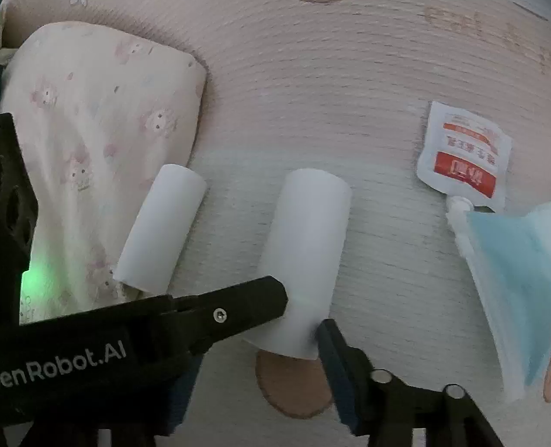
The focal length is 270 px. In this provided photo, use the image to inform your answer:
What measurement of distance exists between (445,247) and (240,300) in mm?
130

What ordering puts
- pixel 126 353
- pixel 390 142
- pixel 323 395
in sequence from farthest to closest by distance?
1. pixel 390 142
2. pixel 323 395
3. pixel 126 353

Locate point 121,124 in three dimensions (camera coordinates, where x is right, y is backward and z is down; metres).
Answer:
(-0.135, -0.199, -0.093)

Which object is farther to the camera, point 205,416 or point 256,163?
point 256,163

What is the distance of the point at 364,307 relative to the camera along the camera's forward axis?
144mm

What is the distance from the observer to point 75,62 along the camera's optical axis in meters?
0.179

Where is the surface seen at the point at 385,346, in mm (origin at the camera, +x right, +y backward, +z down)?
(63, -130, 67)

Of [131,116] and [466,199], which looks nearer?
[466,199]

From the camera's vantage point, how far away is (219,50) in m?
0.217

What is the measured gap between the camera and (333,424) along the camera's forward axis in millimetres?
117

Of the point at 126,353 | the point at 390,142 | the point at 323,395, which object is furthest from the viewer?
the point at 390,142

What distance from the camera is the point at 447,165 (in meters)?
0.153

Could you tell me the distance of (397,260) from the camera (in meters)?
0.150

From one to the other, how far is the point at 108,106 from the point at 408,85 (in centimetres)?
25.6

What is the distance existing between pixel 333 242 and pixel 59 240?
0.228 m

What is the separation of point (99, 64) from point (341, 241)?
27.5 cm

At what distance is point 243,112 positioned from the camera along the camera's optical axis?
23.3 centimetres

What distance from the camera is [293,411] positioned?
0.127 m

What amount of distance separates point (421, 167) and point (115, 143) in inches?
9.63

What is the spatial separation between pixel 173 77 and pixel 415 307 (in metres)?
0.273

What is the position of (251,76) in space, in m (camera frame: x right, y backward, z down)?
(-0.020, -0.219, -0.137)

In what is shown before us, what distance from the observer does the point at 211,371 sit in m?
0.151
